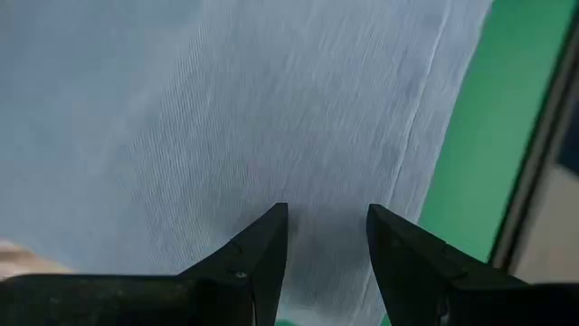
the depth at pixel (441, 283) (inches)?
approx. 2.2in
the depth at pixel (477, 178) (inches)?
approx. 7.4in
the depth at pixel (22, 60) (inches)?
approx. 5.1in
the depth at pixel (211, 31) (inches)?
approx. 5.4in
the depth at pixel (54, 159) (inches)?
approx. 5.3in
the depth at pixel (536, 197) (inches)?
approx. 7.6in
